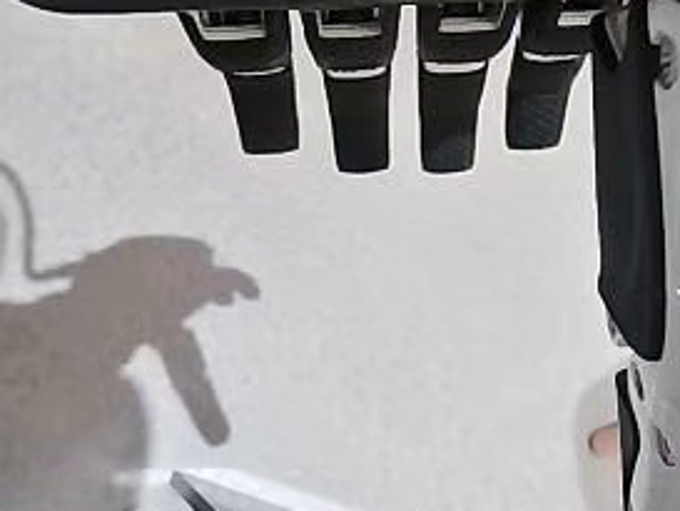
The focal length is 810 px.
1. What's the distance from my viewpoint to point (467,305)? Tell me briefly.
0.743 metres or so.
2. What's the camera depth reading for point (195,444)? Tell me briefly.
It's 0.608 metres away.
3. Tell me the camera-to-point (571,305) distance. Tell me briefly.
Somewhere near 0.797 metres.
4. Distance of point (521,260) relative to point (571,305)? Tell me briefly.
About 0.070 metres.
